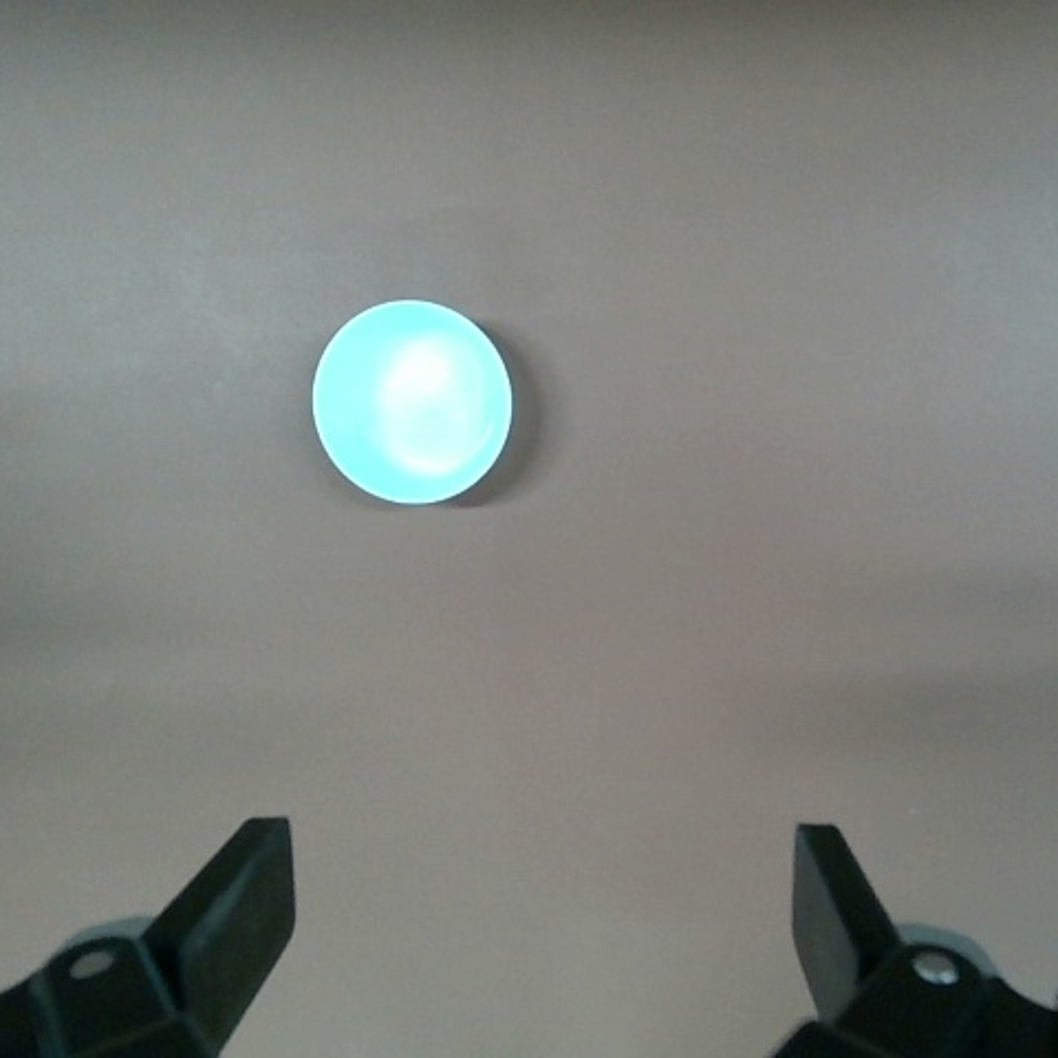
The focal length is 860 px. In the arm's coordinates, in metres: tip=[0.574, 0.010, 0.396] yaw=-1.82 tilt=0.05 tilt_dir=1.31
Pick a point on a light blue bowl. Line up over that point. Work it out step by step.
Light blue bowl: at (413, 395)
Where the gripper would land: (617, 554)
Gap right in the picture ≈ -0.127 m
Gap up in the picture ≈ 0.103 m
Picture right, in the arm's axes = (cos(yaw), sin(yaw)) = (cos(-1.82), sin(-1.82)) = (-0.247, -0.969)
Picture up, in the arm's axes = (-sin(yaw), cos(yaw)) = (0.969, -0.247)
Move = gap right × picture right + gap up × picture up = -0.127 × (-0.247, -0.969) + 0.103 × (0.969, -0.247) = (0.131, 0.098) m
Target = tip + move = (0.574, 0.010) + (0.131, 0.098) = (0.705, 0.108) m
Length of the move = √(0.131² + 0.098²) = 0.164 m
Lined up before moving (within 0.02 m)? 0.164 ≥ 0.02, so no
